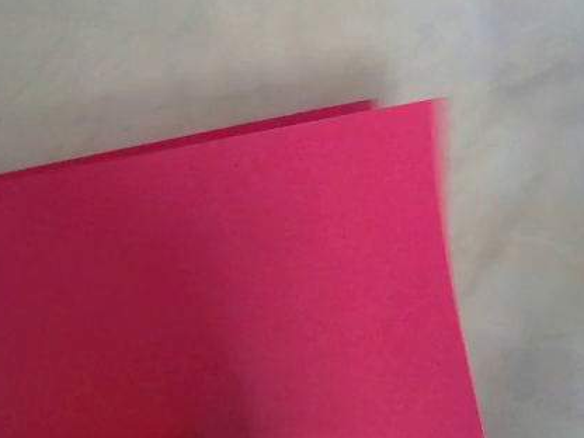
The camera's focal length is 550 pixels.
Q1. nearer the camera? the point at (378, 212) or the point at (558, 336)
Return JSON.
A1. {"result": "point at (378, 212)"}

Q2. Relative to the camera, is the point at (480, 190) nearer than the point at (322, 434)? Return JSON.
A2. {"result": false}

Q3. Where along the depth axis is the point at (170, 82), counting from the camera? (in mm) Return JSON.
A3. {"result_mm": 88}

